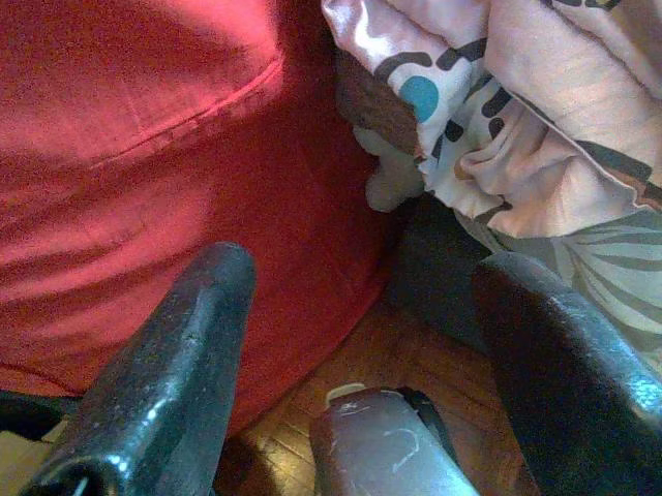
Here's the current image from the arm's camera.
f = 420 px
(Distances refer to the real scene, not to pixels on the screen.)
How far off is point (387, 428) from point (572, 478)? ~0.167 meters
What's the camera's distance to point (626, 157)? 0.214 meters, roughly.
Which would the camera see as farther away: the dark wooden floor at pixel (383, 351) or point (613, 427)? The dark wooden floor at pixel (383, 351).
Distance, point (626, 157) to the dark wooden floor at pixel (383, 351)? ~0.440 meters
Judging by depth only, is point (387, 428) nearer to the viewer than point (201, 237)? yes
